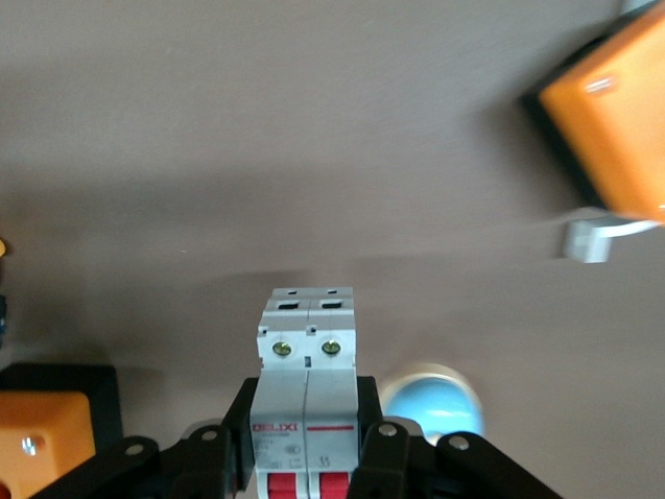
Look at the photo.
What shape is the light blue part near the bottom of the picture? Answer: Round, like a circle
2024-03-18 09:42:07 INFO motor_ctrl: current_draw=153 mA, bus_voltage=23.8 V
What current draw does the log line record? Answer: The log line records a current draw of 153 mA.
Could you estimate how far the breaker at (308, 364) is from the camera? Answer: 14.8 cm.
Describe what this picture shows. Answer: A black gripper holds a white DELIXI circuit breaker with red switches above a plain greyish surface, with orange and black objects and a blue item around it.
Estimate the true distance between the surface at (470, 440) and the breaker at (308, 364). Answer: 6.2 cm.
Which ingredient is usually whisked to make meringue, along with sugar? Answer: Egg whites
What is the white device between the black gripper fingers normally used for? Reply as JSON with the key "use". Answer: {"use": "cutting off an electrical circuit when there is an overload or short circuit"}
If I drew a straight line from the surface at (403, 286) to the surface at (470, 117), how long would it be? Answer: 10.4 cm.
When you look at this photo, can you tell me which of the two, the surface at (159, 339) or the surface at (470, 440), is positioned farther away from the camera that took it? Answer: The surface at (159, 339).
